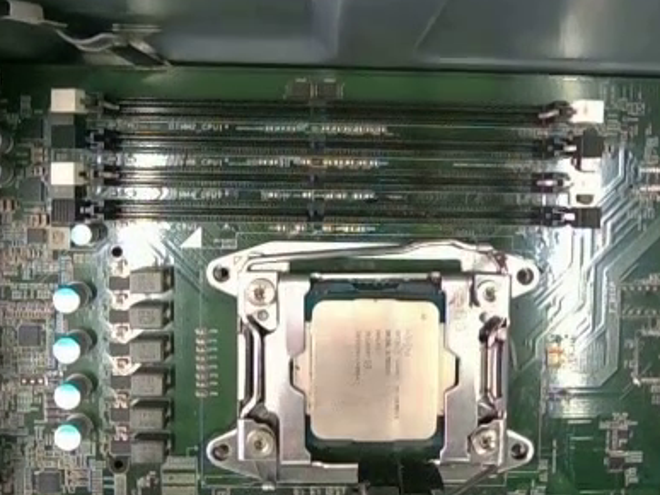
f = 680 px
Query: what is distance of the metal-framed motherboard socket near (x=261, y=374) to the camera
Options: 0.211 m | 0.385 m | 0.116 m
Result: 0.211 m
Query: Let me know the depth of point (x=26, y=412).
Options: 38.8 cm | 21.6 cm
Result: 21.6 cm
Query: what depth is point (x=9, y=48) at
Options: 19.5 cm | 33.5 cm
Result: 19.5 cm
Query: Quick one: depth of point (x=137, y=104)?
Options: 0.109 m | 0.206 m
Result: 0.206 m
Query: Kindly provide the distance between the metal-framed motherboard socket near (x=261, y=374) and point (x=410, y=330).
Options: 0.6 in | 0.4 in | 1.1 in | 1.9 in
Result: 1.9 in
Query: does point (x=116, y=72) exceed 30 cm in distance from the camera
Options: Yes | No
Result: No
